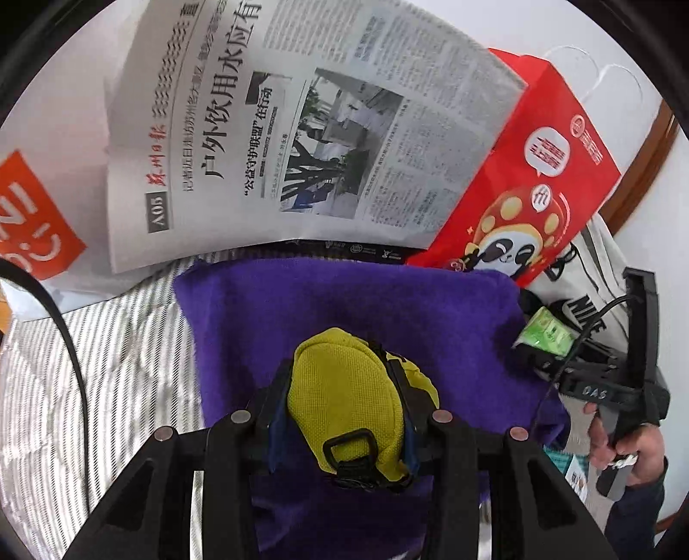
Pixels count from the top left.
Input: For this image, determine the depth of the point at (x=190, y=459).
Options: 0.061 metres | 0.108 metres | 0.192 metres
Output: 0.061 metres
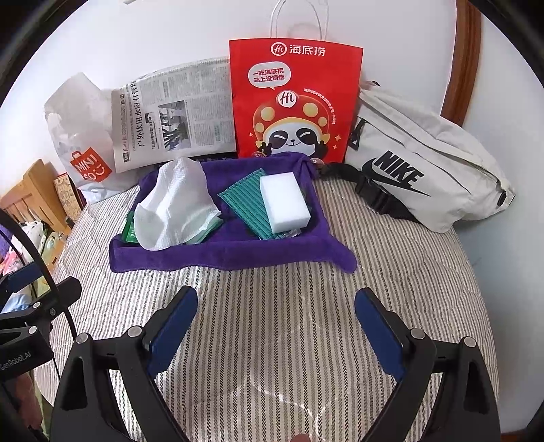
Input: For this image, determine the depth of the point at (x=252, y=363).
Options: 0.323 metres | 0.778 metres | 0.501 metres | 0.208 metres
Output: 0.208 metres
